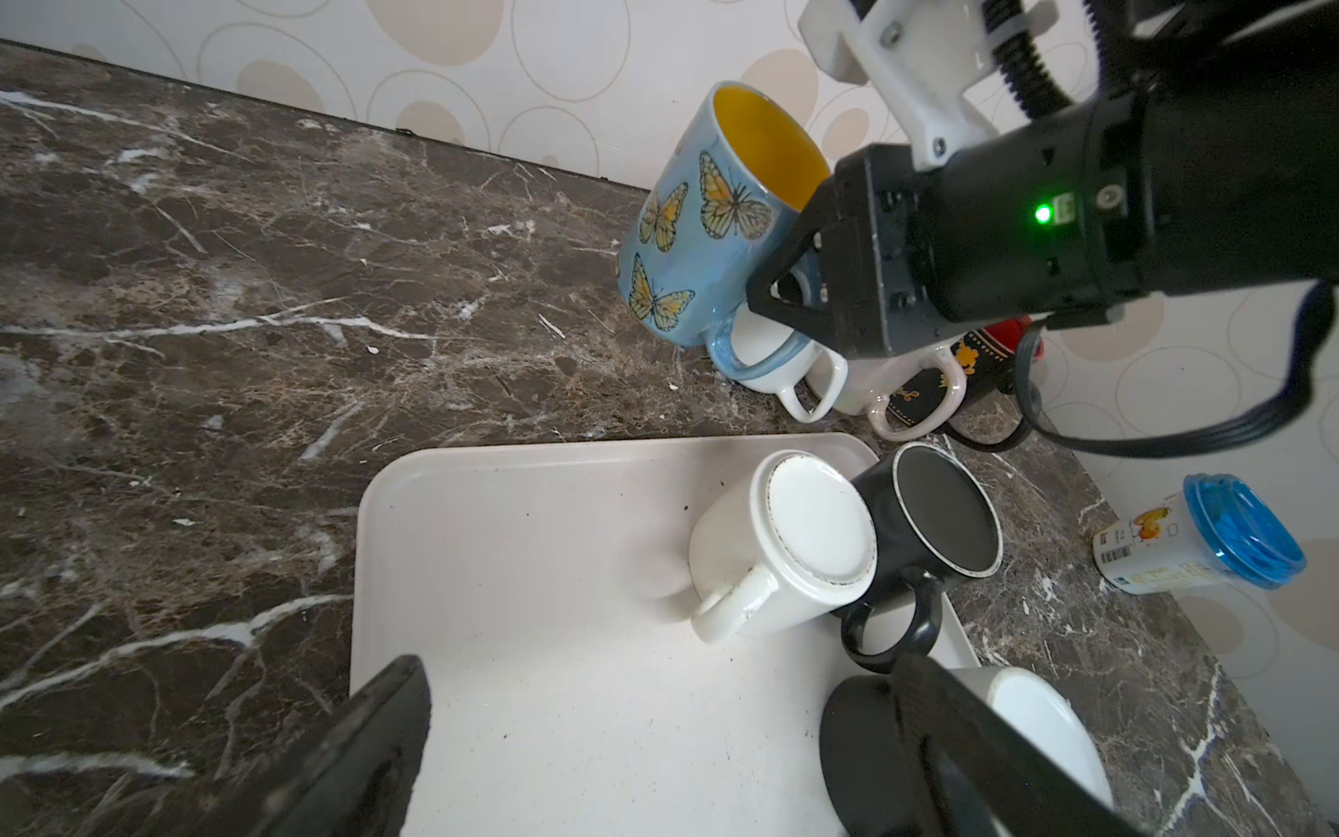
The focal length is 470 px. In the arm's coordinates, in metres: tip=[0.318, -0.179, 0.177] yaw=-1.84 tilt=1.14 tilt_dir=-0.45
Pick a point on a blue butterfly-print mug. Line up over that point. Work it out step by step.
Blue butterfly-print mug: at (696, 232)
Where the gripper would land: (525, 752)
Offset right in the picture ≈ 0.030 m
Offset up in the picture ≈ 0.197 m
Picture right, in the arm's axes = (cos(yaw), sin(yaw)) = (cos(-1.84), sin(-1.84)) = (-0.266, -0.964)
Picture up, in the arm's axes = (-sin(yaw), cos(yaw)) = (0.964, -0.266)
Move = offset right × picture right + offset up × picture up = 0.030 × (-0.266, -0.964) + 0.197 × (0.964, -0.266) = (0.182, -0.081) m
Goal = tip + move = (0.318, -0.179) + (0.182, -0.081) = (0.500, -0.260) m
Length of the move = √(0.182² + (-0.081)²) = 0.199 m
Lined up before moving (within 0.02 m)? 0.199 ≥ 0.02, so no
